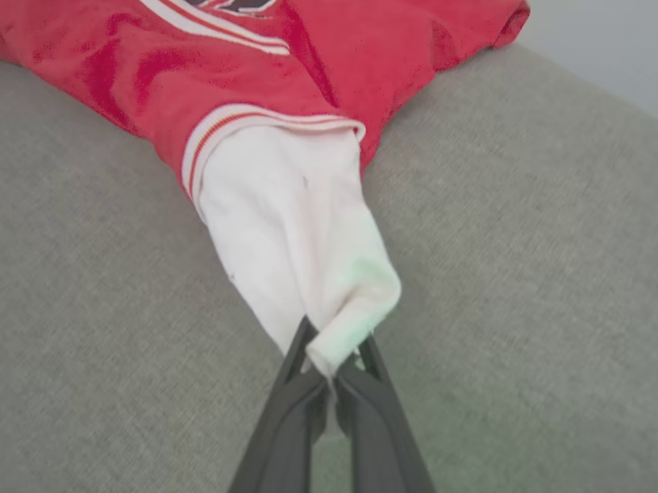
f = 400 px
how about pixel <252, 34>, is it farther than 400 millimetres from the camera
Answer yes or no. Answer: No
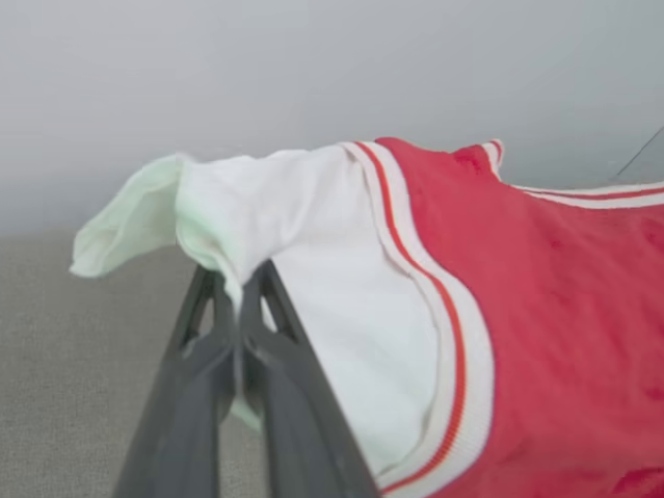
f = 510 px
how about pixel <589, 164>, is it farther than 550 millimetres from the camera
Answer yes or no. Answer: Yes
